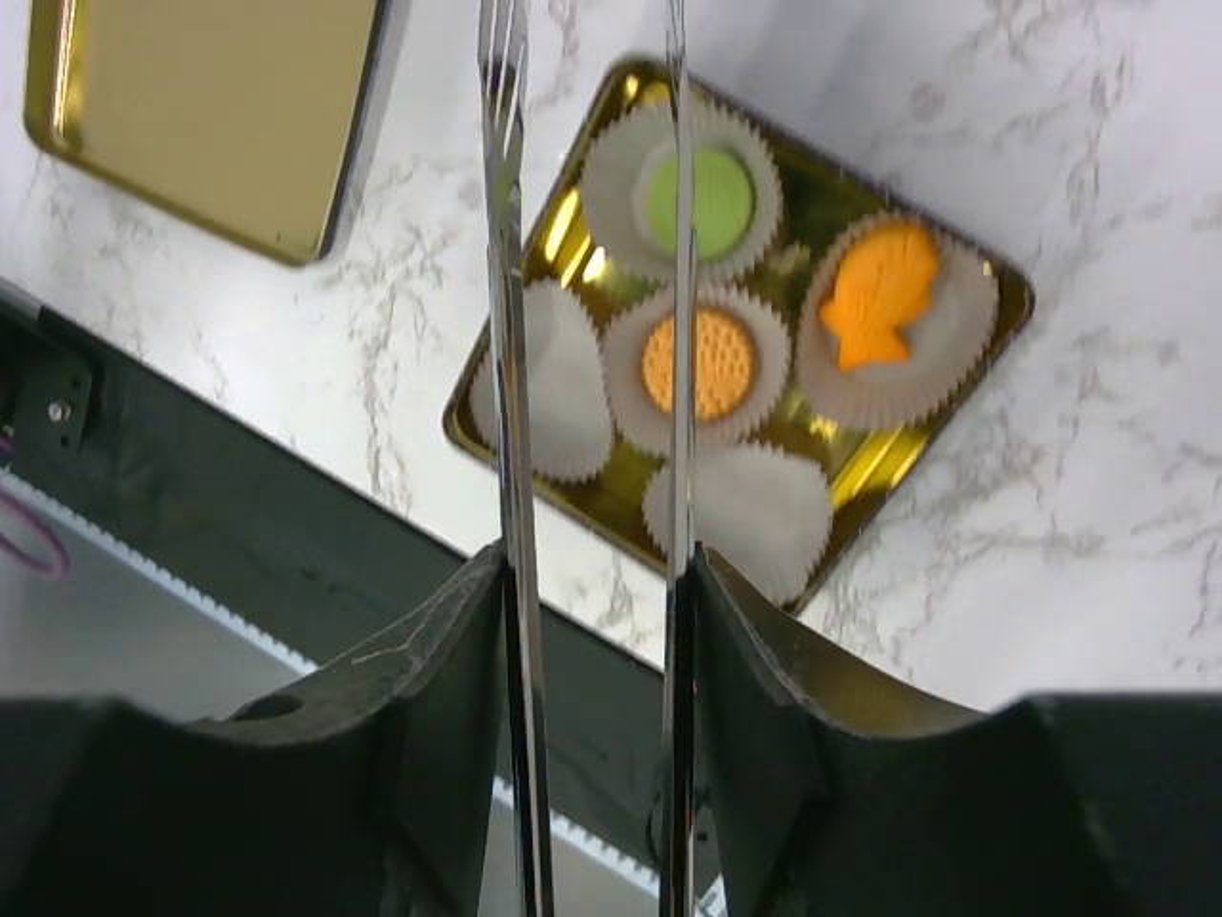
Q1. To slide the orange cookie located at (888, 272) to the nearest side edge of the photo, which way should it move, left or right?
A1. right

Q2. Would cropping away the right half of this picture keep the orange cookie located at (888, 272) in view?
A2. no

